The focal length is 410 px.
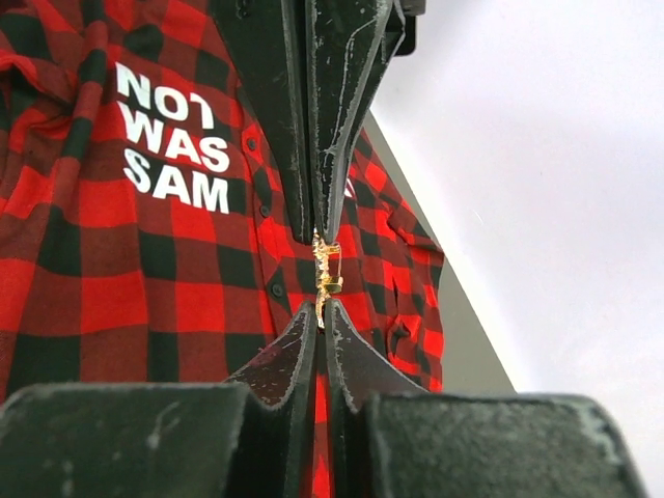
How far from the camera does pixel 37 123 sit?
0.278m

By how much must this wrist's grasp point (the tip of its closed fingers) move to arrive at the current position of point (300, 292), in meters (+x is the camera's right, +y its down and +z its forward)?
(-0.027, 0.019, 0.252)

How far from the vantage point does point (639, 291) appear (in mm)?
572

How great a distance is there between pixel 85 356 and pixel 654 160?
2.208ft

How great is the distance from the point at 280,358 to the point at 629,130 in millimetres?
641

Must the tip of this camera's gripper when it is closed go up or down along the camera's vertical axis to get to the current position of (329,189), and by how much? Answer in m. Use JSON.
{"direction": "up", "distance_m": 0.040}

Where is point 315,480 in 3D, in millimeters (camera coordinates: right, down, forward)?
(-13, 182, 321)

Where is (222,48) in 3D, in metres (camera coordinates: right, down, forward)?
(-0.118, -0.220, 0.435)

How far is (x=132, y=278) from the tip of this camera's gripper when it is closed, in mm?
186

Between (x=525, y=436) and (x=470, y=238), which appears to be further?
(x=470, y=238)

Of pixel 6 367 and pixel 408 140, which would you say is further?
pixel 408 140

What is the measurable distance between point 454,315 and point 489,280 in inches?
4.34

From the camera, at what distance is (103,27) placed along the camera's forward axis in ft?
1.107

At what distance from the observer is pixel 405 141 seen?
72.1 centimetres

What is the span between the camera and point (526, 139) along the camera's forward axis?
61.5 centimetres

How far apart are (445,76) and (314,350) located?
0.674m

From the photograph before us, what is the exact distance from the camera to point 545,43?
577mm

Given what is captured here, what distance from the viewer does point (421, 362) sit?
0.493 m

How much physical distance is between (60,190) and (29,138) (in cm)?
5.4

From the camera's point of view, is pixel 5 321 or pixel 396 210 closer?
pixel 5 321

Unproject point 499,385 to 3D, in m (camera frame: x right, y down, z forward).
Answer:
(0.264, 0.209, 0.636)

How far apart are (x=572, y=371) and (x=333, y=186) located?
67.5 cm

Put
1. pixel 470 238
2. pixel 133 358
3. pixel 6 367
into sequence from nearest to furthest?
1. pixel 6 367
2. pixel 133 358
3. pixel 470 238

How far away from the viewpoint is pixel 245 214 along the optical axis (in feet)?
1.287

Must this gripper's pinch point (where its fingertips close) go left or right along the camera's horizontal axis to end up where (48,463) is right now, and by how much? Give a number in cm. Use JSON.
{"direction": "left", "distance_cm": 1.8}

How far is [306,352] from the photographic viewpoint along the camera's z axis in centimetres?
9.6

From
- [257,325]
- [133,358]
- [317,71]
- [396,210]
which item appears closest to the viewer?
[317,71]
